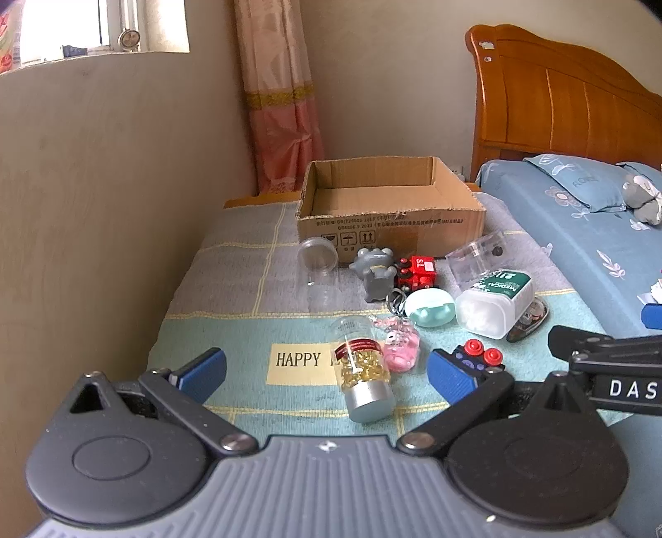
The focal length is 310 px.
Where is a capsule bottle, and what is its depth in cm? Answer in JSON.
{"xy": [364, 373], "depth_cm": 24.5}
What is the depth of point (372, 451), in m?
0.057
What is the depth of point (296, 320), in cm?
35.0
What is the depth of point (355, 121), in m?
1.207
